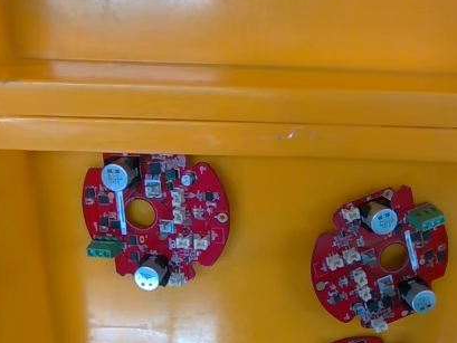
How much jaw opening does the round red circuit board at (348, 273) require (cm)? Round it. 9 cm
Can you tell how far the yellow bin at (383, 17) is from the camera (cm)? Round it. 24 cm
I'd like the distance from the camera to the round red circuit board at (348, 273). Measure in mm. 269 mm
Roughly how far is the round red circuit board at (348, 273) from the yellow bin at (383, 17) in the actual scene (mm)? 149 mm
